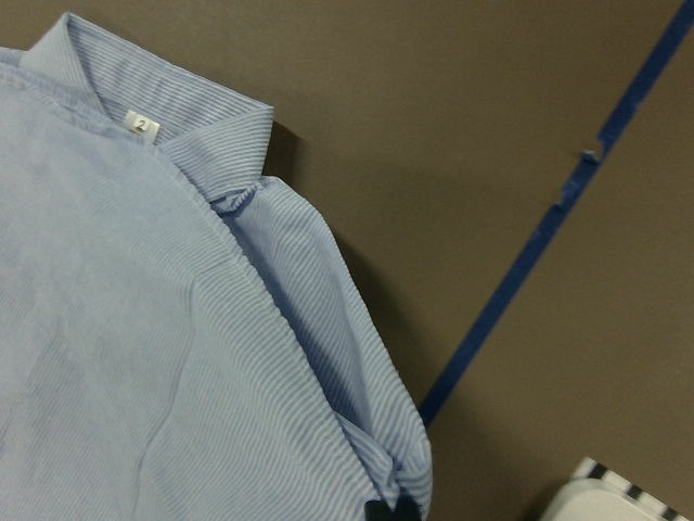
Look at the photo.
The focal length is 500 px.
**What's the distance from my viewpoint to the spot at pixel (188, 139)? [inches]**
11 in.

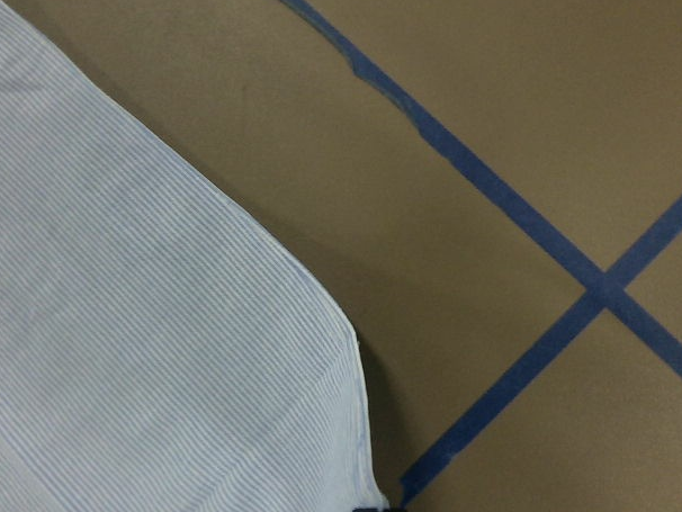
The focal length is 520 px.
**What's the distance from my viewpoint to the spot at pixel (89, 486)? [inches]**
9 in.

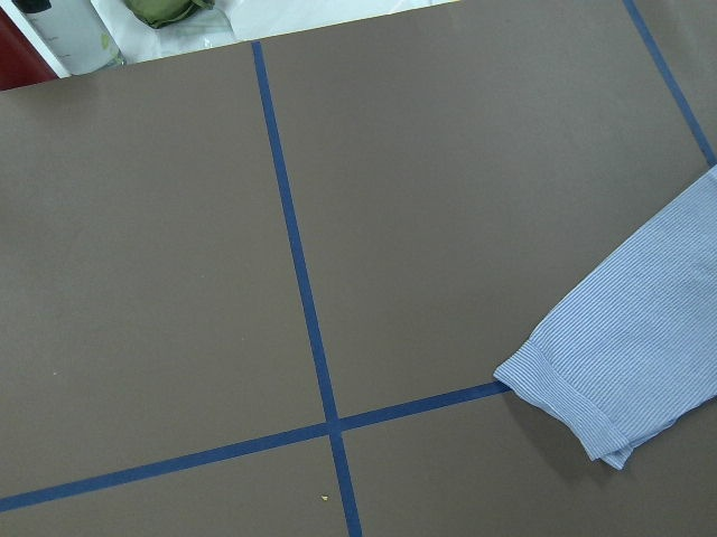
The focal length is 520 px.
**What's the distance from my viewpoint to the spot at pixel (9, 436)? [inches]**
17 in.

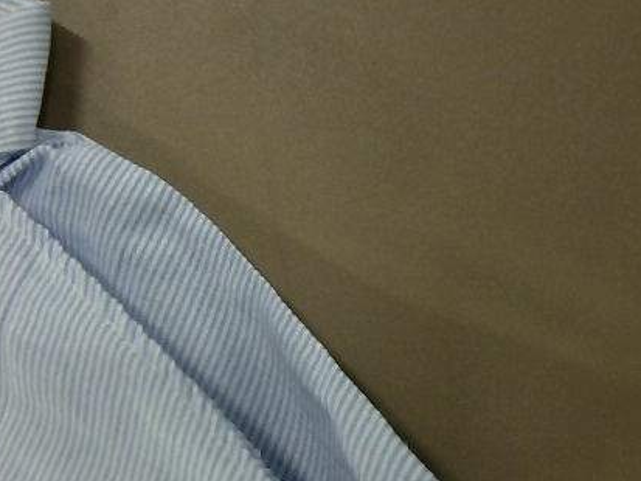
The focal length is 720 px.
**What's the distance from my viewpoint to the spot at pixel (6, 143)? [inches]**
9 in.

